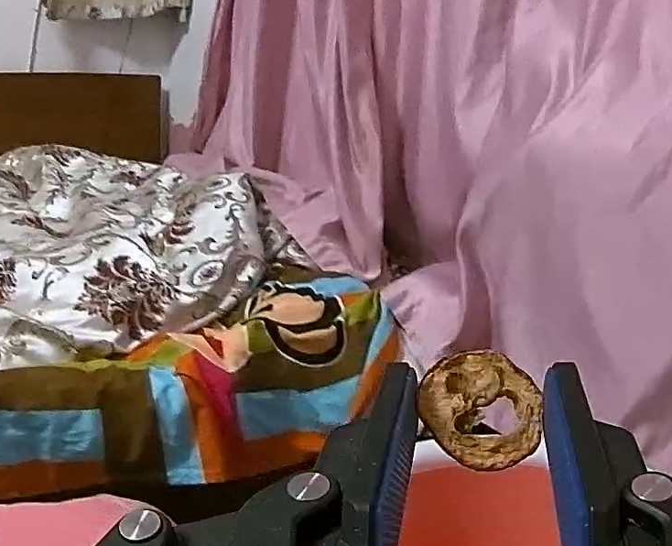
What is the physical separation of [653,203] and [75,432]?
2.220ft

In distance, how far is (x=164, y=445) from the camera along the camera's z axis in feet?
2.08

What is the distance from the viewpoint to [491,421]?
0.11 meters

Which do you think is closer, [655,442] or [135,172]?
[655,442]

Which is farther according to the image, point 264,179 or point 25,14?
point 25,14

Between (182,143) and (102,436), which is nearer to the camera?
(102,436)

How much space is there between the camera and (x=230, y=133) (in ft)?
5.42

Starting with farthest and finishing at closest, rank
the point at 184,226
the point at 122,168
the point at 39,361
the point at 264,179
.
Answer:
the point at 122,168 → the point at 264,179 → the point at 184,226 → the point at 39,361

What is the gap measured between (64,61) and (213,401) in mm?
2259

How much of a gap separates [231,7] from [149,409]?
5.183ft

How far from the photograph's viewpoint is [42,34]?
2.18 metres

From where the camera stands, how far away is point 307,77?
1.46 m

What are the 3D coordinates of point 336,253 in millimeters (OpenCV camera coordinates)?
(1, -41, 1180)

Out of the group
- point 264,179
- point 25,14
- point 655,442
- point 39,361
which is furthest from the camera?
point 25,14

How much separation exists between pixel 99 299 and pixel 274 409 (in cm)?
31.0

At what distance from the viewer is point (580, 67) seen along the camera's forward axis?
63.3 cm

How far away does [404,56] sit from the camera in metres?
1.24

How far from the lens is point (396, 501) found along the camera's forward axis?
0.288 feet

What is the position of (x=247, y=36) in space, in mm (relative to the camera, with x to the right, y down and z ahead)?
(-295, -699, 1587)

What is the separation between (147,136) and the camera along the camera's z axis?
99.75 inches

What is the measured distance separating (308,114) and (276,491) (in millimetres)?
1572

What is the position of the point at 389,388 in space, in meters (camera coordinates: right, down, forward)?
(0.010, 0.023, 0.109)

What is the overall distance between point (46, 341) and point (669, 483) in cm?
79.2
